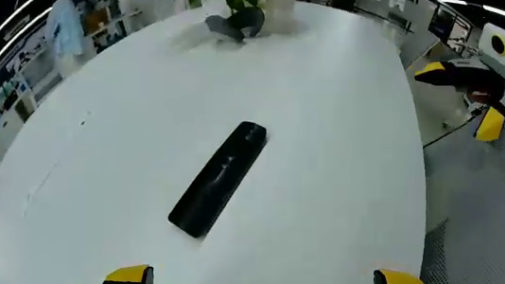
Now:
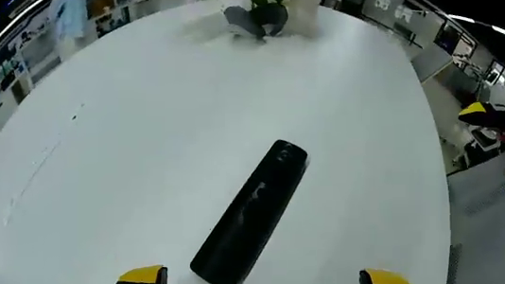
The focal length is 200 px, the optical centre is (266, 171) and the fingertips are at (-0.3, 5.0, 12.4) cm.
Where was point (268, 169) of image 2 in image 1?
[235, 146]
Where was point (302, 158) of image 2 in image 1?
[263, 134]
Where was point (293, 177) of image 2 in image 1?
[256, 151]
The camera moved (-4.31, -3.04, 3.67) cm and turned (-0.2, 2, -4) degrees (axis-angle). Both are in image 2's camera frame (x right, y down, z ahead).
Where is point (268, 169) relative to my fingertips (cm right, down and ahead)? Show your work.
Same point in image 1: (235, 146)
Lens distortion: small
With the camera's turn undone = (235, 146) rotated by (0.2, -2, 4) degrees = (230, 143)
Shift in x = 230 - 268 = -38 px
Pixels from centre = 230 - 266 = -36 px
Depth = (focal length × move right - pixels from centre × move ahead) / shift = (200 × (-4.31) - (-36) × 3.67) / (-38) = (-862 - (-132.12)) / (-38) = -729.88 / (-38) = 19.2 cm
Right of the camera = (x - centre x) × depth / focal length = (268 - 266) × 19.2 / 200 = 0.2 cm
Down from the camera = (y - centre y) × depth / focal length = (169 - 171) × 19.2 / 200 = -0.2 cm
From the fingertips = (right, down, depth) - fingertips = (0.2, -0.2, 19.2) - (-0.3, 5.0, 12.4) = (0.5, -5.2, 6.8) cm
Between the fingers? no
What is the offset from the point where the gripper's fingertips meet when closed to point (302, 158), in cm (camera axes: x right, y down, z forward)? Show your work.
Same point in image 1: (263, 134)
Lens distortion: small
With the camera's turn undone = (263, 134) rotated by (0.2, -2, 4) degrees = (259, 133)
Shift in x = 259 - 302 = -43 px
Pixels from centre = 259 - 266 = -7 px
Depth = (focal length × move right - pixels from centre × move ahead) / shift = (200 × (-4.31) - (-7) × 3.67) / (-43) = (-862 - (-25.69)) / (-43) = -836.31 / (-43) = 19.4 cm
Right of the camera = (x - centre x) × depth / focal length = (302 - 266) × 19.4 / 200 = 3.5 cm
Down from the camera = (y - centre y) × depth / focal length = (158 - 171) × 19.4 / 200 = -1.3 cm
From the fingertips = (right, down, depth) - fingertips = (3.5, -1.3, 19.4) - (-0.3, 5.0, 12.4) = (3.8, -6.3, 7.0) cm
Between the fingers? no
